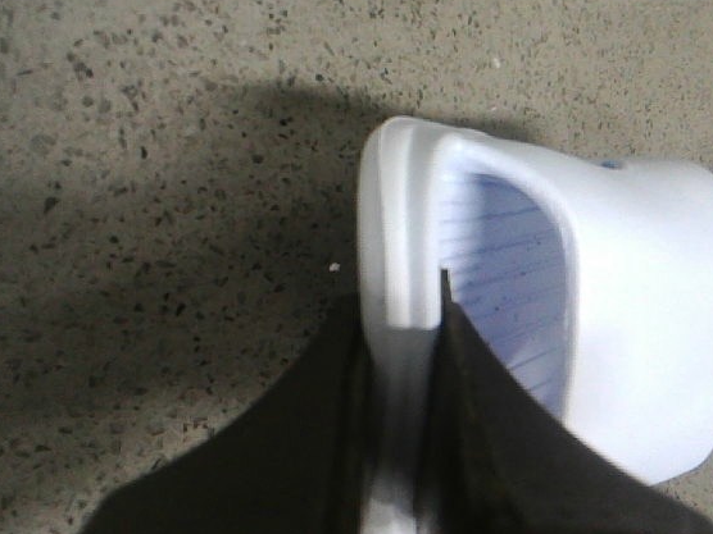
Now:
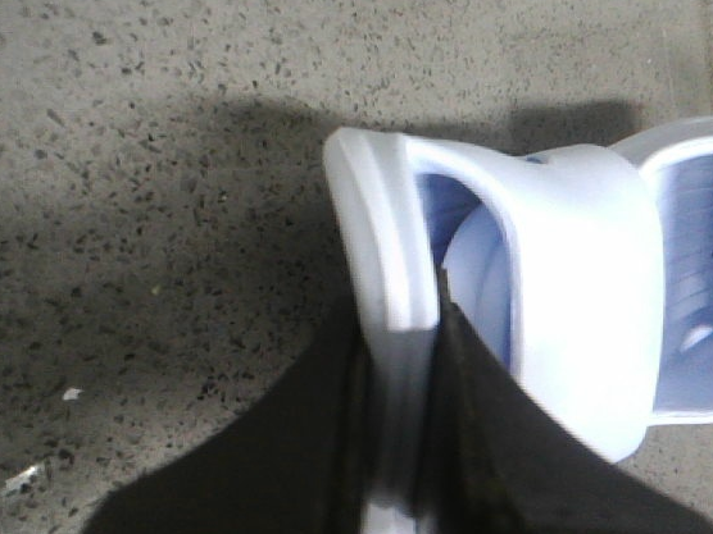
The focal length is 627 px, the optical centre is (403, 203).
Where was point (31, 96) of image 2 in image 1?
[319, 30]
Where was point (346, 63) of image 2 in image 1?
[521, 18]
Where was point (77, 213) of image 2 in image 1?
[345, 124]
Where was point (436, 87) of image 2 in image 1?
[585, 44]
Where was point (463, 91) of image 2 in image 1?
[605, 50]
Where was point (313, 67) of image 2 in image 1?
[497, 20]
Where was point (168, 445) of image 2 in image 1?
hidden
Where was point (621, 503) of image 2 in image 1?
on the gripper
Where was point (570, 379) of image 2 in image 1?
out of view
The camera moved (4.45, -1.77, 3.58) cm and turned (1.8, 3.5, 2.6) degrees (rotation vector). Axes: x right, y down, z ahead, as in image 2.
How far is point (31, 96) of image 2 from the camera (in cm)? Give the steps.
Same point in image 1: (319, 30)
Lens distortion: small
Without the rotation = (319, 30) rotated by (-1.8, -3.5, -2.6) degrees = (273, 54)
Parallax in x = 273 - 31 = 242 px
Pixels from centre = 273 - 403 = -130 px
Depth = (focal length * move right - pixels from centre * move ahead) / parallax = (627 * 4.45 - (-130) * 3.58) / 242 = (2790.15 - (-465.4)) / 242 = 3255.55 / 242 = 13.5 cm
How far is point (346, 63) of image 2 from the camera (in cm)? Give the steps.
Same point in image 1: (521, 18)
Lens distortion: small
Without the rotation = (521, 18) rotated by (-1.8, -3.5, -2.6) degrees = (473, 37)
Parallax in x = 473 - 346 = 127 px
Pixels from centre = 473 - 403 = 70 px
Depth = (focal length * move right - pixels from centre * move ahead) / parallax = (627 * 4.45 - 70 * 3.58) / 127 = (2790.15 - 250.6) / 127 = 2539.55 / 127 = 20.0 cm
